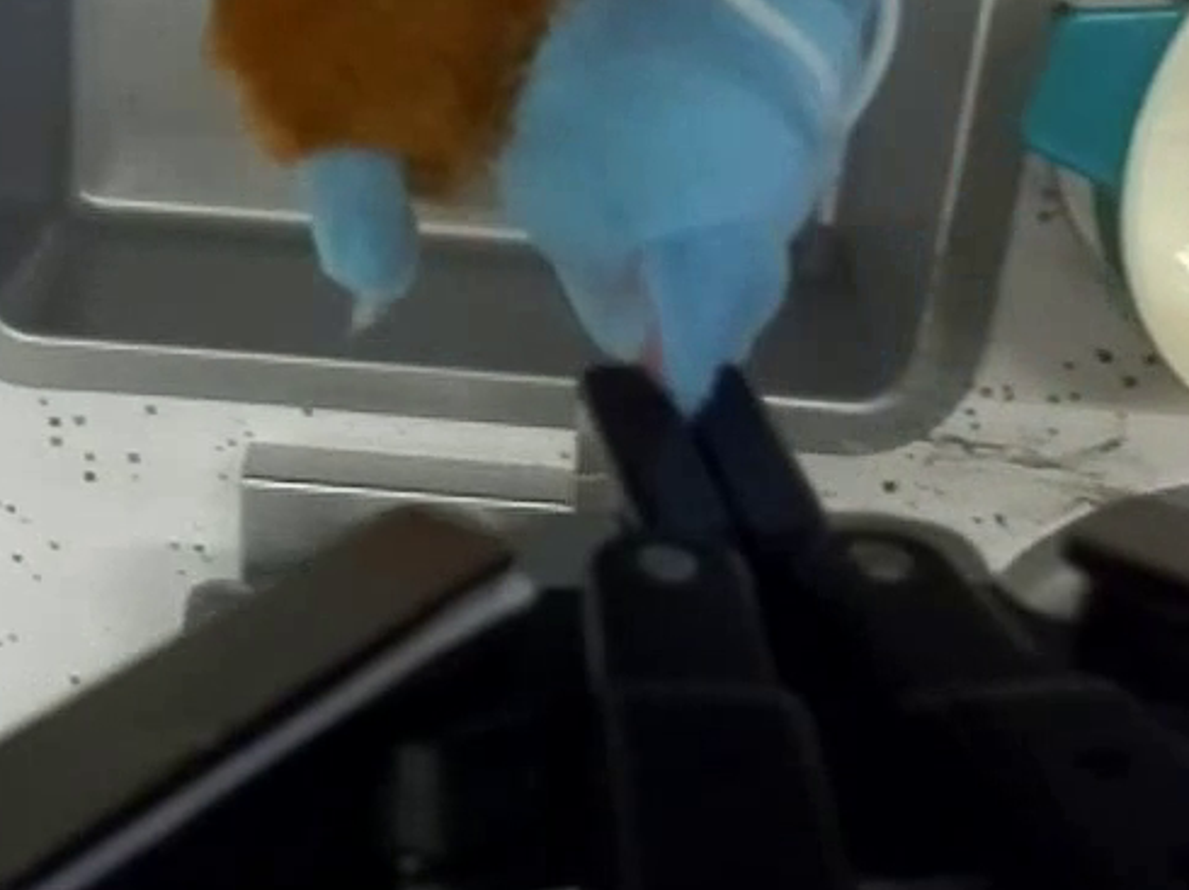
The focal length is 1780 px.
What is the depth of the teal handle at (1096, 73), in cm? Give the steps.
True span ≈ 3.0 cm
Edges: (1062, 167), (1122, 5)
Span in the image = √((1122 - 1062)² + (167 - 5)²) = 173 px
Distance from the camera = focal length · true span / span in the image = 1780 · 3.0 / 173 = 30.9 cm
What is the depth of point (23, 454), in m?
0.45
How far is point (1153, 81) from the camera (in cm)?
31.7
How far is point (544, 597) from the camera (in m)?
0.12
